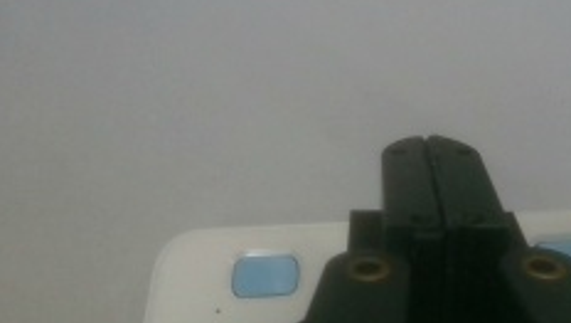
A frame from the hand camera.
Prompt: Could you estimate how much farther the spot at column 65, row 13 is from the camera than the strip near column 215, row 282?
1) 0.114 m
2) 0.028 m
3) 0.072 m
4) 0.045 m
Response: 1)

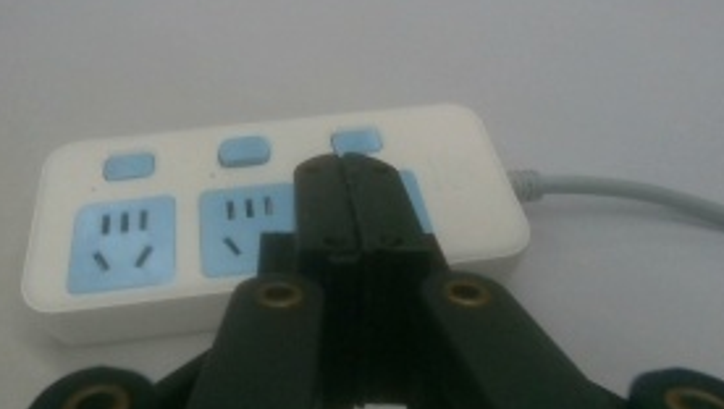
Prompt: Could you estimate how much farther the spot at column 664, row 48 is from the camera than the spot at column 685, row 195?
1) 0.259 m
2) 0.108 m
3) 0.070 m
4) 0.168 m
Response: 3)

